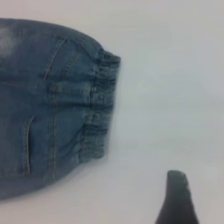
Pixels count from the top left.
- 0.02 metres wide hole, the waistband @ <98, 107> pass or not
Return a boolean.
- false
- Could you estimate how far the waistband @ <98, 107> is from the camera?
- 52.6 centimetres
